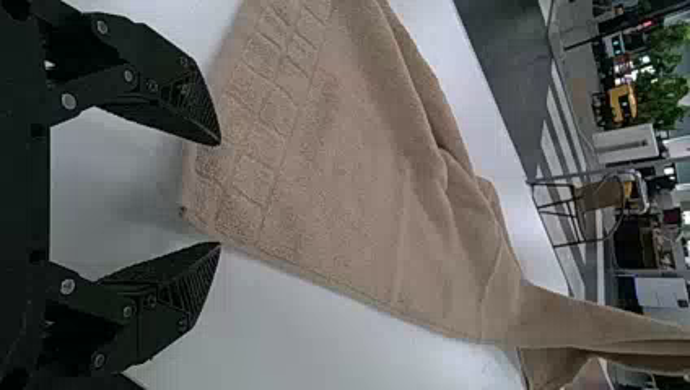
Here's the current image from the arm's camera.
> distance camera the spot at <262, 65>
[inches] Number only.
10.0
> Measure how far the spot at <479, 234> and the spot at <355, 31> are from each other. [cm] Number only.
29.8
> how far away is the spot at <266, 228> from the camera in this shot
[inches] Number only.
9.4
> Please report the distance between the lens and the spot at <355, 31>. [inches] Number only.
13.5
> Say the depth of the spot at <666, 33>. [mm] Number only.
8119
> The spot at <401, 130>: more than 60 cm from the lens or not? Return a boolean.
false
